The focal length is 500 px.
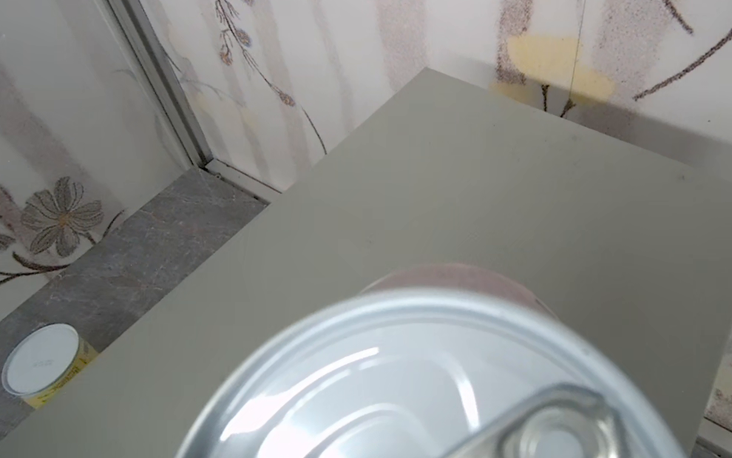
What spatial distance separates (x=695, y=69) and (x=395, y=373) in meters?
0.344

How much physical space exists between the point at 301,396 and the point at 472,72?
1.315 feet

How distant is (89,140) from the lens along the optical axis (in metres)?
0.756

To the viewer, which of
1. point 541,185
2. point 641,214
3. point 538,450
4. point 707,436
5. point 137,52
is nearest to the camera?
point 538,450

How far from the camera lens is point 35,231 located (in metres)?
0.756

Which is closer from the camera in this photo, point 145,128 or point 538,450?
point 538,450

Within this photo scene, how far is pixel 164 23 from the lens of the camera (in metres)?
0.697

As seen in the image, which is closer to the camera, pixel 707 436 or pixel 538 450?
pixel 538 450

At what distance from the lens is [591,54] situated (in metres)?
0.347

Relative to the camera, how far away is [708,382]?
177mm

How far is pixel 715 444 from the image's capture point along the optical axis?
0.487 m

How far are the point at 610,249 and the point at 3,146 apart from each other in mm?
735

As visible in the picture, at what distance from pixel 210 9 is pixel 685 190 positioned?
0.566m

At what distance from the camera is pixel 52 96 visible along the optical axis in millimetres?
697

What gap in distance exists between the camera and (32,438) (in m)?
0.214

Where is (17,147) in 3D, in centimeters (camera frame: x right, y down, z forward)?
(-43.7, -10.1, 69.2)

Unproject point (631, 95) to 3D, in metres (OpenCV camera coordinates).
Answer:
(0.200, -0.094, 0.347)

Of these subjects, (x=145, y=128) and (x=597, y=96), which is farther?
(x=145, y=128)

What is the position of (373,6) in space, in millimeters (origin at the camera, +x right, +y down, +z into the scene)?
(10, -194, 452)

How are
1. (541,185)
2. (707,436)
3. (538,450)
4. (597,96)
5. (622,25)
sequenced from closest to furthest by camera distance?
(538,450) → (541,185) → (622,25) → (597,96) → (707,436)

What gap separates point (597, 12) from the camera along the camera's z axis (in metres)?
0.324

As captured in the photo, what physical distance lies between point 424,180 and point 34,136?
64.1 centimetres

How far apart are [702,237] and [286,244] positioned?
19.3 cm
